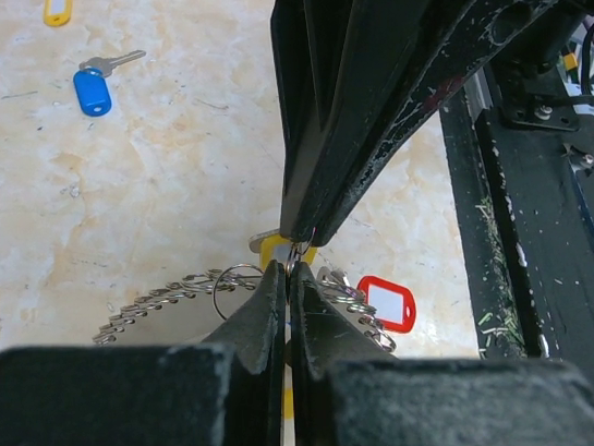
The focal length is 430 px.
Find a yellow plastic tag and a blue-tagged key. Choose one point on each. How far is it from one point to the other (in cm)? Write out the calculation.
Yellow plastic tag: pixel (58, 0), depth ~ 37.4 cm
Blue-tagged key: pixel (89, 84), depth ~ 32.0 cm
Difference in the image plane ~ 10.7 cm
Depth difference = 37.4 - 32.0 = 5.4 cm
Straight-line distance = sqrt(difference in the image plane**2 + depth difference**2) = sqrt(10.7**2 + 5.4**2) = 12.0 cm
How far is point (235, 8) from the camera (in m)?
0.403
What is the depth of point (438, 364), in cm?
3.3
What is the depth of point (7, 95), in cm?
31.2
